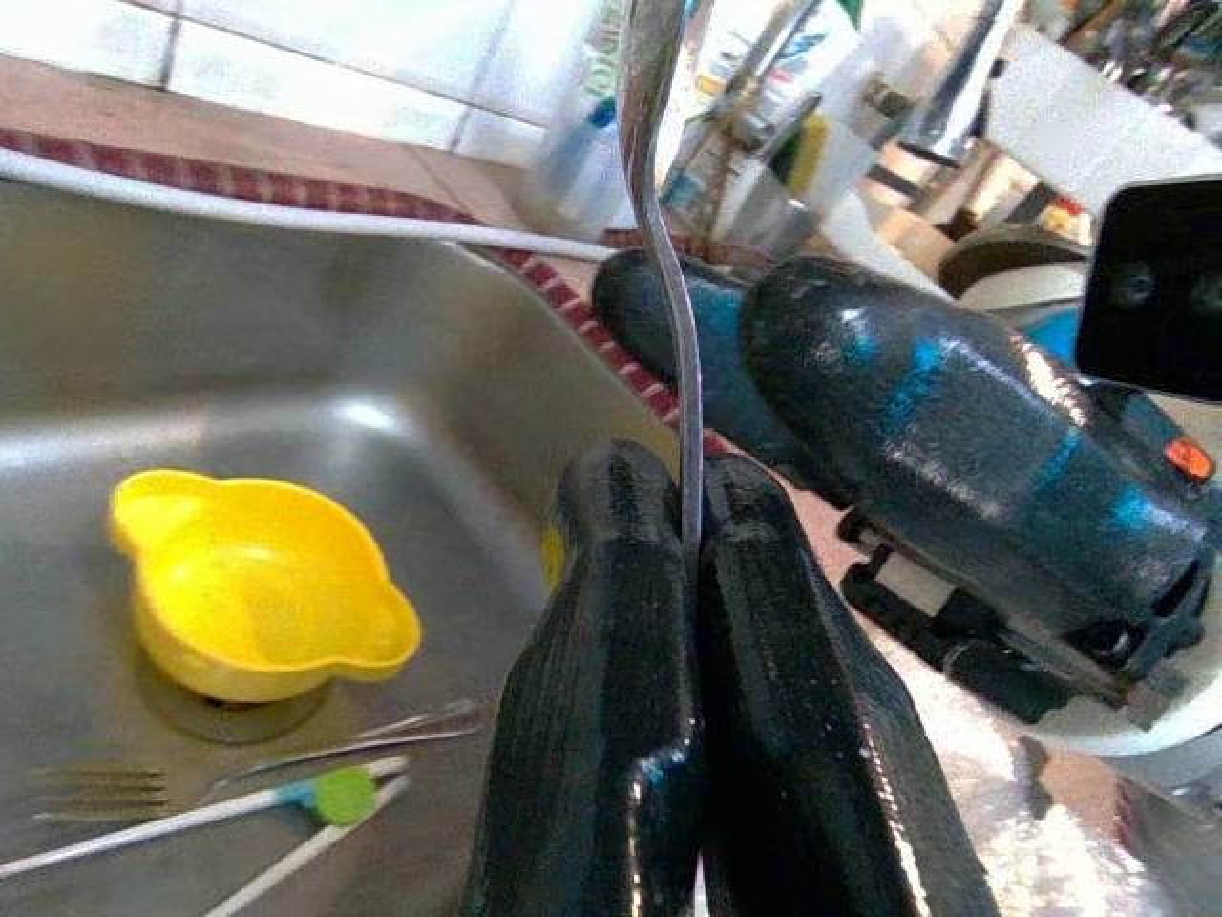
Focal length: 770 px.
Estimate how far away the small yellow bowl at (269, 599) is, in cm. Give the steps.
Real size ≈ 10.8 cm
Opposite edges: (245, 478), (290, 699)
Size in pixels = √((290 − 245)² + (699 − 478)²) = 226 px
Depth = focal length × real size / size in pixels = 770 × 10.8 / 226 = 36.8 cm
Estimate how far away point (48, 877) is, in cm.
27.2
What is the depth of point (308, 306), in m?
0.427
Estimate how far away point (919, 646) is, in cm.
14.5
